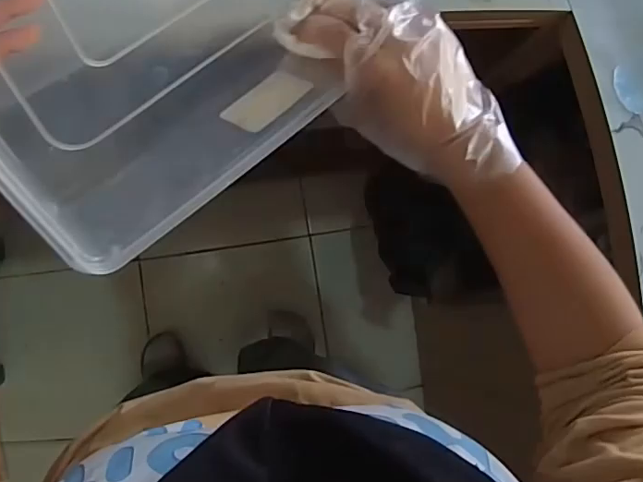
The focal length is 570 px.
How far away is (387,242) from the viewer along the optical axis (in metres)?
1.017

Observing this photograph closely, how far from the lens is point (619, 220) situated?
1.906 ft

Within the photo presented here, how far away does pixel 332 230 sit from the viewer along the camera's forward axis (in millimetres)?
1314

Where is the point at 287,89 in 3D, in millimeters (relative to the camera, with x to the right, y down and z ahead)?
(-20, -95, 349)

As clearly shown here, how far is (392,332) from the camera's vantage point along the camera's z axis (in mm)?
1271

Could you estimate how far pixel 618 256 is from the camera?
1.925ft

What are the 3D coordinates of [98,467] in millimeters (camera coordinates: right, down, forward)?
(-101, 110, 240)

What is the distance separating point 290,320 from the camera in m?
1.267

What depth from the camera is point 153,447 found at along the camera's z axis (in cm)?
25.6

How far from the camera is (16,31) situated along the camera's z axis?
24.2 cm

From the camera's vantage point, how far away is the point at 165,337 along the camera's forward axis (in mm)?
1179
